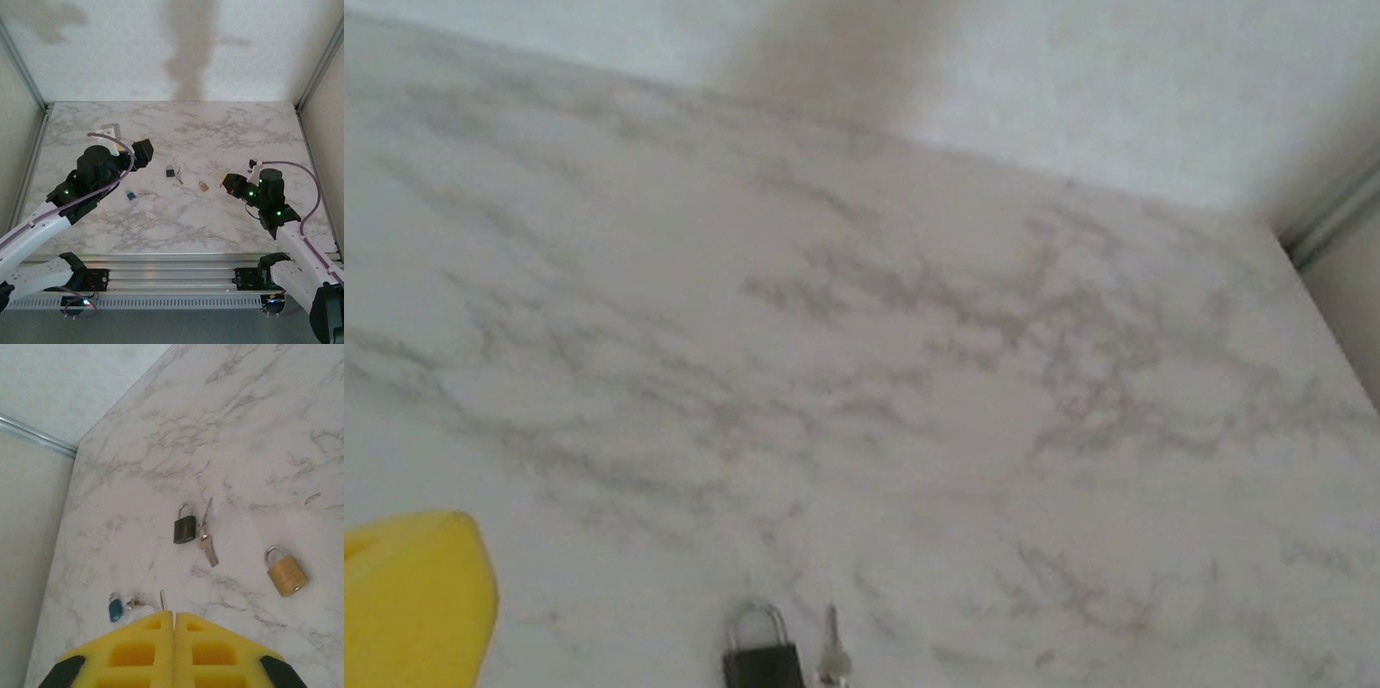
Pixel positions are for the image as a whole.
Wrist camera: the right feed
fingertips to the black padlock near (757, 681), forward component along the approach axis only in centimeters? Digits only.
17.8
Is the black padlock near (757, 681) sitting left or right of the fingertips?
left
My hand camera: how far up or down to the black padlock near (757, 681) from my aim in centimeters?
down by 25.9
